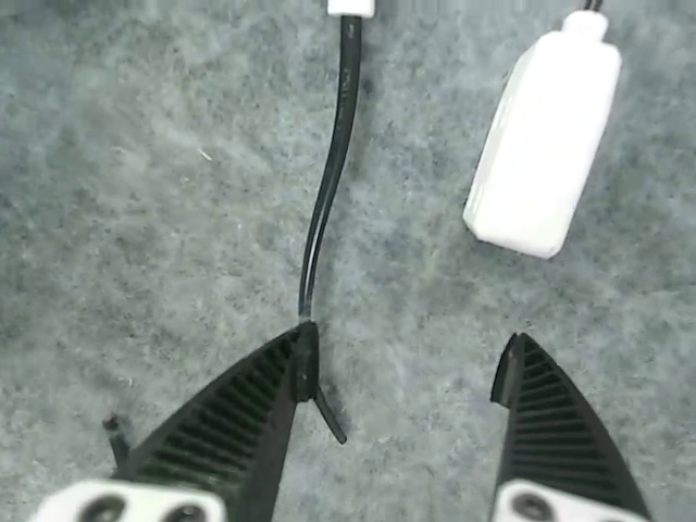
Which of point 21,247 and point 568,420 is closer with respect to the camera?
point 568,420

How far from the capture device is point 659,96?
0.143 m

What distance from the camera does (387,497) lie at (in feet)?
0.563

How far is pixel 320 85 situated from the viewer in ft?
0.462

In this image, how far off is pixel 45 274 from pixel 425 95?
128mm

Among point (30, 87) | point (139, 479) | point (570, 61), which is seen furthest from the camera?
point (30, 87)

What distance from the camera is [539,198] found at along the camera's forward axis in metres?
0.120

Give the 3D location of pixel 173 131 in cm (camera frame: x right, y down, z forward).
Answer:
(-5.4, -3.8, 14.3)

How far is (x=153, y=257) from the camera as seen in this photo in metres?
0.152

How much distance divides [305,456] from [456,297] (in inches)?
2.95

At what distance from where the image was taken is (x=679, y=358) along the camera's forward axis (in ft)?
0.527

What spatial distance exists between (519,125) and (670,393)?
11.0 cm

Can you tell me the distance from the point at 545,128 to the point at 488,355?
2.97 inches

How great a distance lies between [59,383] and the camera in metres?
0.160

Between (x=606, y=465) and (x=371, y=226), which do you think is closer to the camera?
(x=606, y=465)

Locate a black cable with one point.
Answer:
(327, 208)

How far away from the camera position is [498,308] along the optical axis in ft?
0.513

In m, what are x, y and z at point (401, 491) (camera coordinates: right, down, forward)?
(0.015, 0.080, 0.171)
